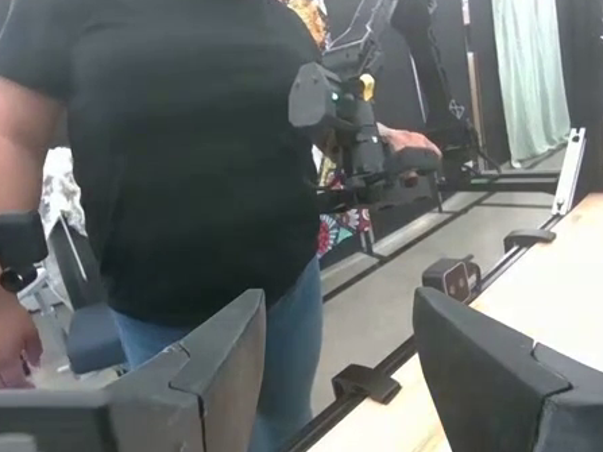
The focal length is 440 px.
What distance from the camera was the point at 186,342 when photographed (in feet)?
0.24

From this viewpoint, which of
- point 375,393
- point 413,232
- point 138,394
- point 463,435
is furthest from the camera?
point 413,232

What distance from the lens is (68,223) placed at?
1526mm

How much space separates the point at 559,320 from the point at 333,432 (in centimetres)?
24.4

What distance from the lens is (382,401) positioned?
366 millimetres

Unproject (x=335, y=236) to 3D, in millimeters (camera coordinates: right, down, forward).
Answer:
(213, 69, 2786)

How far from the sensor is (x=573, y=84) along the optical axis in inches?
26.45

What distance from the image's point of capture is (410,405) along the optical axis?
357 millimetres

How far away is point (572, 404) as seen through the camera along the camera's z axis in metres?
0.06

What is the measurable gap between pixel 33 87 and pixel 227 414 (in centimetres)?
49.9

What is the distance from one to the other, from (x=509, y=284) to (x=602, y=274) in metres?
0.10

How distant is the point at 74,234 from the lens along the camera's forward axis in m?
1.54

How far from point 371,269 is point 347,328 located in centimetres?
67.6

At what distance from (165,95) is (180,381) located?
0.45m

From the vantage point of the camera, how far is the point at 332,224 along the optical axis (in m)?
2.75

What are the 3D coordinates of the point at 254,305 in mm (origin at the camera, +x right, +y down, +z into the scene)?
(-10, 17, 91)

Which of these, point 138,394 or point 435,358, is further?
point 435,358

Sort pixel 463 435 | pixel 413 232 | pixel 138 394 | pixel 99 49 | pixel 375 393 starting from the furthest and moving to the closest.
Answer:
pixel 413 232 → pixel 99 49 → pixel 375 393 → pixel 463 435 → pixel 138 394

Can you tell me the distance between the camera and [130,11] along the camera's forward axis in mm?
452

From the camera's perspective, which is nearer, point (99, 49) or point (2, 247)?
point (2, 247)

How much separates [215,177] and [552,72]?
150.40 inches

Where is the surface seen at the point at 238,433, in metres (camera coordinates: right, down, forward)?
(-0.011, 0.037, 0.078)

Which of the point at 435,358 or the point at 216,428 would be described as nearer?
the point at 216,428
